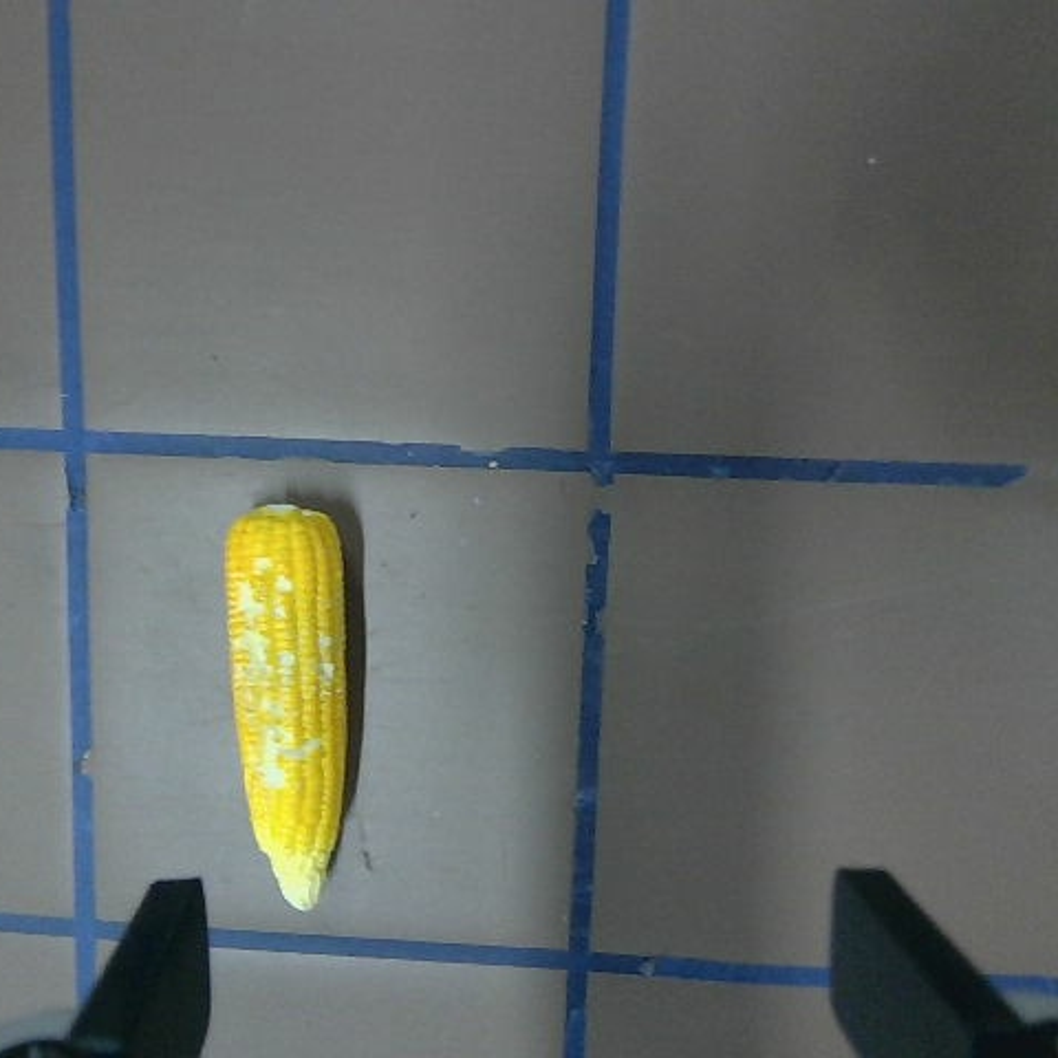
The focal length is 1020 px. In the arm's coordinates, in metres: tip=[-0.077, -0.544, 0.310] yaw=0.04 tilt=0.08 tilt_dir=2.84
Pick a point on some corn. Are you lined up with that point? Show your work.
Corn: at (281, 549)
Going straight down, the gripper lands at: (516, 597)
Offset right in the image ~ -0.101 m
Offset up in the image ~ 0.027 m
Image right, in the arm's axes = (cos(yaw), sin(yaw)) = (cos(0.04), sin(0.04)) = (0.999, 0.040)
Image up, in the arm's axes = (-sin(yaw), cos(yaw)) = (-0.040, 0.999)
Move = offset right * image right + offset up * image up = -0.101 * (0.999, 0.040) + 0.027 * (-0.040, 0.999) = (-0.102, 0.023) m
New position = tip + move = (-0.077, -0.544) + (-0.102, 0.023) = (-0.179, -0.521) m
Distance to move = sqrt((-0.102)**2 + 0.023**2) = 0.105 m
Lined up (within 0.02 m)? 0.105 >= 0.02, so no
